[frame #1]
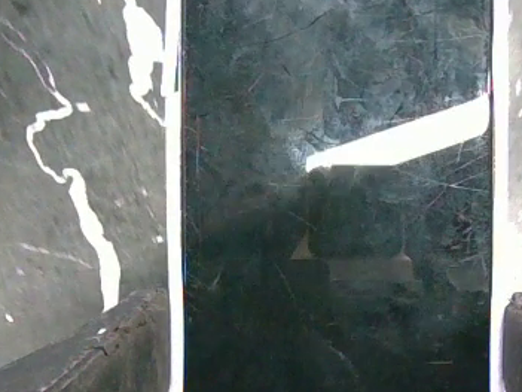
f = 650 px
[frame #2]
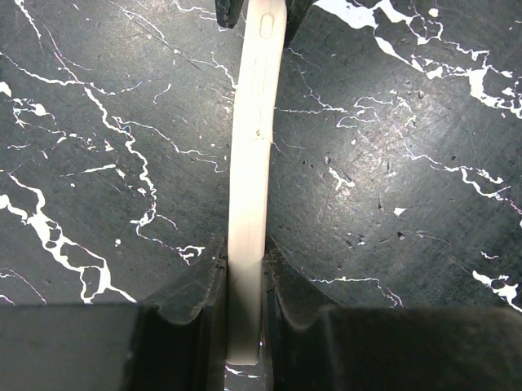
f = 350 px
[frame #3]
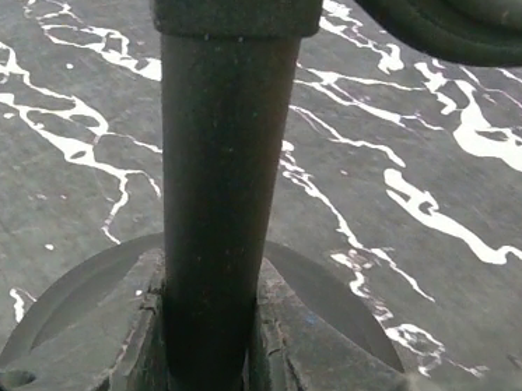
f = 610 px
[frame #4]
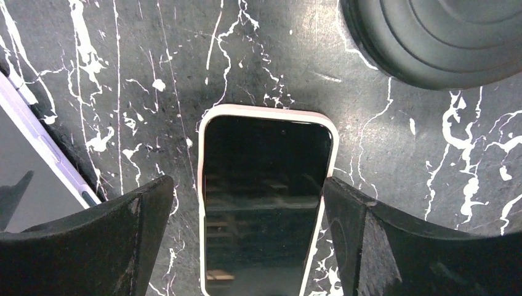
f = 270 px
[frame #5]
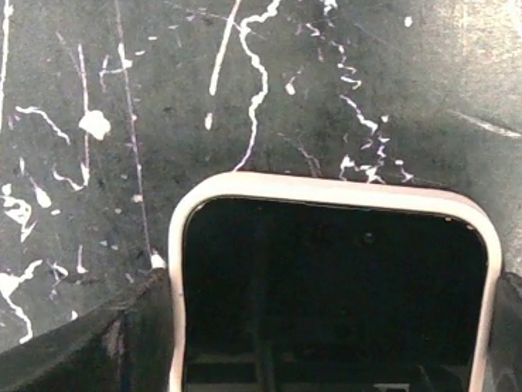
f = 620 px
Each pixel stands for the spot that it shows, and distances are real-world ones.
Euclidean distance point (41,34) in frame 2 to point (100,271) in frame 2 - 13.0 cm.
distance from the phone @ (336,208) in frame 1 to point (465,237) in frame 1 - 2.9 cm.
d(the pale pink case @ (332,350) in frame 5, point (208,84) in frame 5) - 6.8 cm.
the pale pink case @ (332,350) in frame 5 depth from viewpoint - 14.3 cm.
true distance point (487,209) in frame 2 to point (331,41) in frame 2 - 11.8 cm.
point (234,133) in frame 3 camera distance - 7.4 cm.
